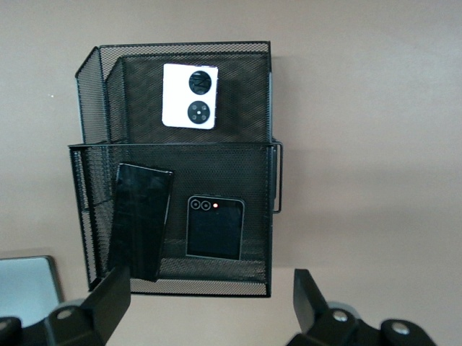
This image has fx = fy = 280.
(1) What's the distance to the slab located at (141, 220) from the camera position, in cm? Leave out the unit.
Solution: 37.1
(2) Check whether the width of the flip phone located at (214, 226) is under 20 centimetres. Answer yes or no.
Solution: yes
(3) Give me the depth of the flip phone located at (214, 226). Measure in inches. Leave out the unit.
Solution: 14.1
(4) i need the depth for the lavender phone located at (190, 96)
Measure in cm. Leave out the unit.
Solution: 38.0
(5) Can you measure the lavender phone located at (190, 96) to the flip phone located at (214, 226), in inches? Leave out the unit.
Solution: 7.0
